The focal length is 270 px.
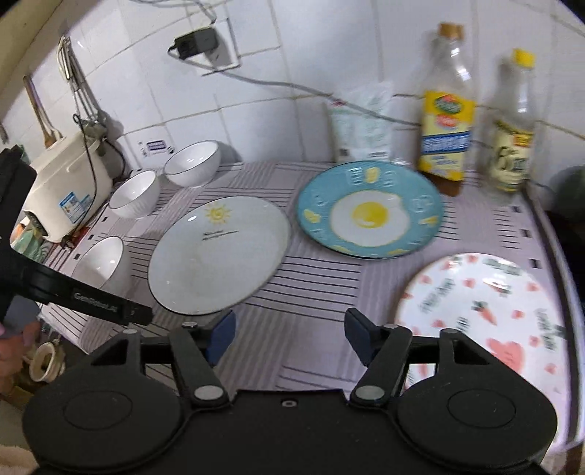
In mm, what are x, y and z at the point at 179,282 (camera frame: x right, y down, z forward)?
(-138, 38, 327)

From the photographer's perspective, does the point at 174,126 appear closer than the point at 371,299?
No

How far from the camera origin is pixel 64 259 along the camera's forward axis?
0.476 meters

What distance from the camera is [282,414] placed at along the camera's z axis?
0.170 feet

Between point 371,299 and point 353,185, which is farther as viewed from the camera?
point 353,185

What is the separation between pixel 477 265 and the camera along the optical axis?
25.2 cm

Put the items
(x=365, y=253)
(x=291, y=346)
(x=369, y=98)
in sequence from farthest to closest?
(x=369, y=98)
(x=365, y=253)
(x=291, y=346)

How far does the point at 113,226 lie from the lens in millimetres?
501

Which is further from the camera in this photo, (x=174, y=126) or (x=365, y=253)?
(x=174, y=126)

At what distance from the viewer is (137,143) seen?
0.573m

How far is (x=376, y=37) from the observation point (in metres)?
0.288

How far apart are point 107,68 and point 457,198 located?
75.1cm

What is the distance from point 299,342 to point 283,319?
0.033m

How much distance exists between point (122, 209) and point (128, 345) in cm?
44.8

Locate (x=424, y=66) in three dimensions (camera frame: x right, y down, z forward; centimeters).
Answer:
(19.9, -27.4, 29.7)

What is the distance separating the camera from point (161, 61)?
1.282ft

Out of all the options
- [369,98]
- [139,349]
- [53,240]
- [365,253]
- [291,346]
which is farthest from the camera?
[53,240]

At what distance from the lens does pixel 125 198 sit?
49.7 centimetres

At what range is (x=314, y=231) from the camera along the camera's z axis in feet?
1.124

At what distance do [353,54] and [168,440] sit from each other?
0.451 m

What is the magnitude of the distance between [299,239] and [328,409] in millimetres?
314

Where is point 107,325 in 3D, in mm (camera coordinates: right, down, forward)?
(-267, 107, 330)

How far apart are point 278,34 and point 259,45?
38 millimetres
